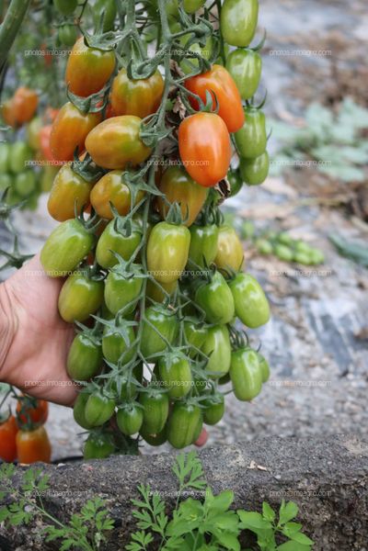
1. Do you know how wide the green tomato at column 65, row 248 is? Reply in plain English.
About 1.0 inches across.
2. Do you know how wide the ripening tomato at column 204, row 148 is? Reply in plain English.
About 1.2 inches across.
3. Distance, the ripening tomato at column 204, row 148 to the green tomato at column 65, row 248? Reply in plain English.
Around 4.3 inches, point to point.
4. how long the green tomato at column 65, row 248 in real life
Reply in plain English.
About 1.5 inches, I think.
5. Quick question, how long is the ripening tomato at column 204, row 148? Reply in plain English.
I make the ripening tomato at column 204, row 148 about 1.7 inches.
